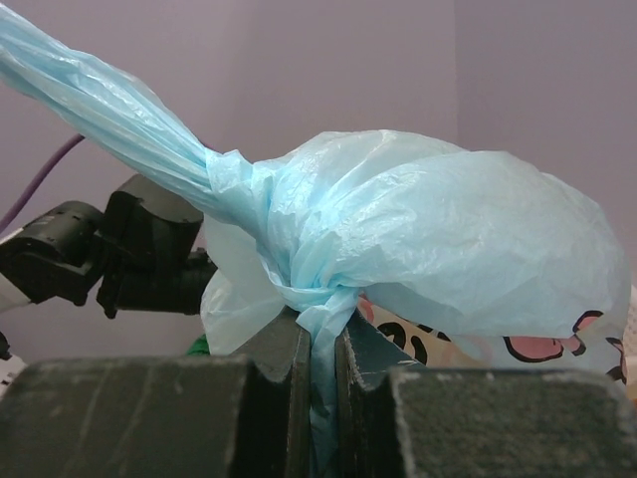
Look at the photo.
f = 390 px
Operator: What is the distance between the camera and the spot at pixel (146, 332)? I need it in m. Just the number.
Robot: 0.780
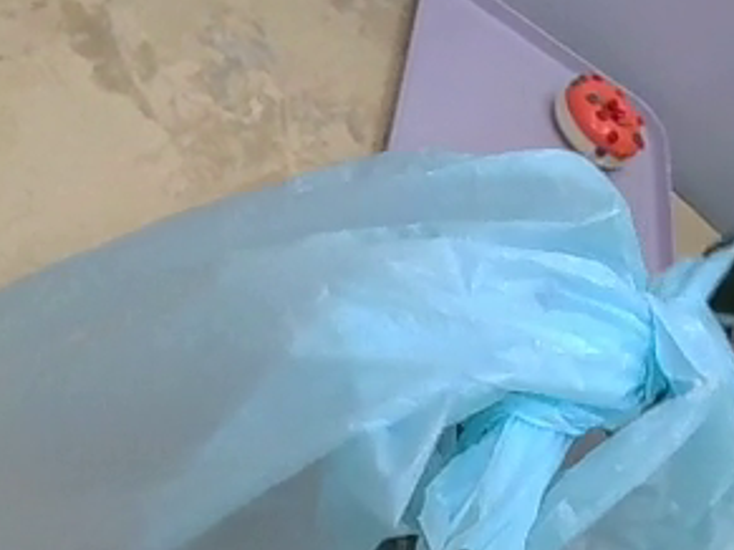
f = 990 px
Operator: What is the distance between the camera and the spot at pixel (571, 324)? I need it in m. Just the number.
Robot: 0.180
